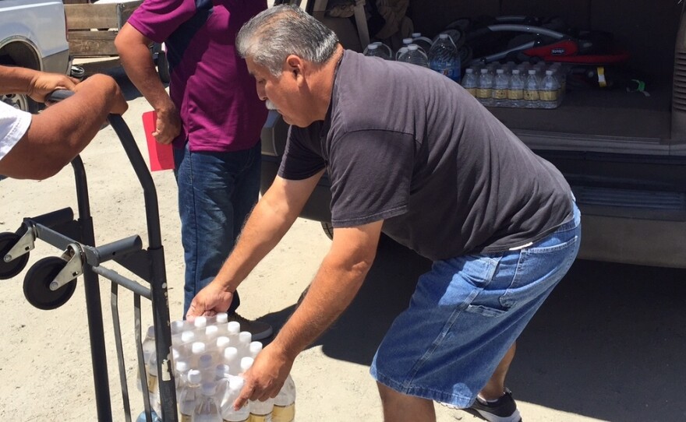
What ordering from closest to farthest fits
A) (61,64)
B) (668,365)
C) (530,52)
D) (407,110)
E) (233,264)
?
1. (407,110)
2. (233,264)
3. (668,365)
4. (530,52)
5. (61,64)

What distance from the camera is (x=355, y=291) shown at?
2.26 meters

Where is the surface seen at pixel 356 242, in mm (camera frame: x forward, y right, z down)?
(2178, 37, 86)

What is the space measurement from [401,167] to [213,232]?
1555 mm

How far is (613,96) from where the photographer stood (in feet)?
15.9

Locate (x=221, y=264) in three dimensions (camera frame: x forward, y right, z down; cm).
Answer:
(356, -54, 24)

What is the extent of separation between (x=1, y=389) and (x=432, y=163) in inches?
92.7

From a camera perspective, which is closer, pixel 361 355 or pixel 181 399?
pixel 181 399

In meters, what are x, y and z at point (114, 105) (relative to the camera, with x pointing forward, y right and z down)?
(2.03, -0.58, -0.27)

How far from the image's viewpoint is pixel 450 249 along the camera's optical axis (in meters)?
2.45

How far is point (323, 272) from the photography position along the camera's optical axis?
7.28 ft

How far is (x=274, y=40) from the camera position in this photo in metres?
2.18

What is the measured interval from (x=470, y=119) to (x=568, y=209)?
1.57ft

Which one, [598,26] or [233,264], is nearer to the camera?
[233,264]

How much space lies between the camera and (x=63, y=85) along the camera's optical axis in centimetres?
225

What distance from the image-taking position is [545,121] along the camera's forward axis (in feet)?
13.6

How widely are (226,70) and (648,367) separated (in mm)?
2231

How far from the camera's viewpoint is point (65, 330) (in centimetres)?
398

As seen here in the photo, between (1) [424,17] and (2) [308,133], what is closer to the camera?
(2) [308,133]

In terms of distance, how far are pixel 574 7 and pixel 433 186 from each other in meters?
3.80

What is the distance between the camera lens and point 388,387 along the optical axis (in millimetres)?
2570

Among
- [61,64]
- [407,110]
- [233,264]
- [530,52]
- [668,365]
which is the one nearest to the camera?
[407,110]

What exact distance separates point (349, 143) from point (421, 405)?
94cm
